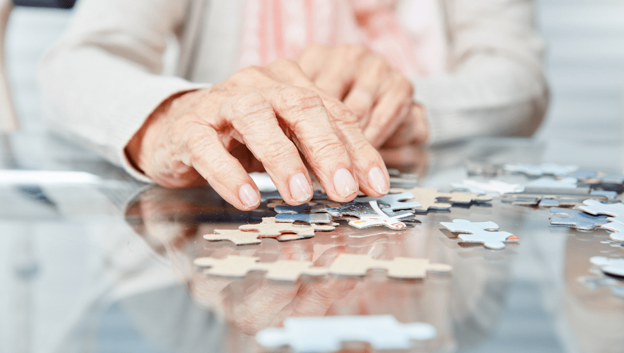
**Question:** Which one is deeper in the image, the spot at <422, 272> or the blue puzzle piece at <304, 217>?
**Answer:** blue puzzle piece at <304, 217>

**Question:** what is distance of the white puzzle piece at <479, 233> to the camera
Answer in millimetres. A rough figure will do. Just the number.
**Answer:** 355

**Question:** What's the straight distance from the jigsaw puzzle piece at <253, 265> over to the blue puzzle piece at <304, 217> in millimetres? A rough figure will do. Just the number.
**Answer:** 73

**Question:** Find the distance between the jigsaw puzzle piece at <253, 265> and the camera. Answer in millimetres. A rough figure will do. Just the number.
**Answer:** 310

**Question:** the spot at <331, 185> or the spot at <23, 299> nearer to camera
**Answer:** spot at <23, 299>

